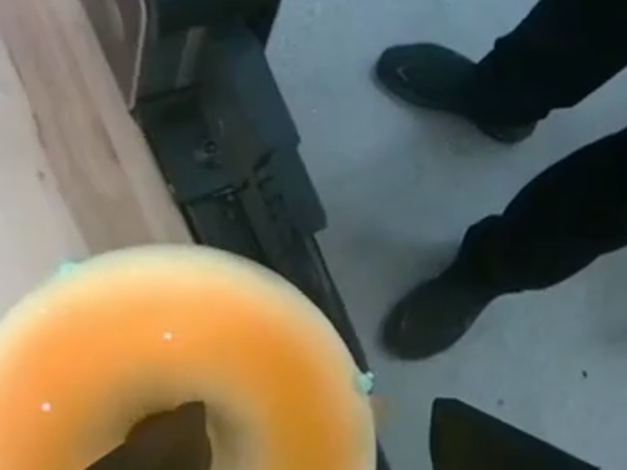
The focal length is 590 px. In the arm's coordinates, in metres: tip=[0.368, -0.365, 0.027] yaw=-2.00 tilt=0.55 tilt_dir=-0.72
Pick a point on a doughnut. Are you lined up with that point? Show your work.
Doughnut: at (167, 326)
Spot straight below the gripper: (321, 422)
Gap right in the picture: about -0.030 m
Gap up in the picture: about 0.018 m
Picture right, in the arm's axes = (cos(yaw), sin(yaw)) = (cos(-2.00), sin(-2.00)) = (-0.416, -0.909)
Picture up, in the arm's axes = (-sin(yaw), cos(yaw)) = (0.909, -0.416)
Move = gap right * picture right + gap up * picture up = -0.030 * (-0.416, -0.909) + 0.018 * (0.909, -0.416) = (0.029, 0.020) m
Goal = tip + move = (0.368, -0.365) + (0.029, 0.020) = (0.397, -0.345) m
Distance to move = sqrt(0.029^2 + 0.020^2) = 0.035 m
Lined up (within 0.02 m)? 0.035 >= 0.02, so no
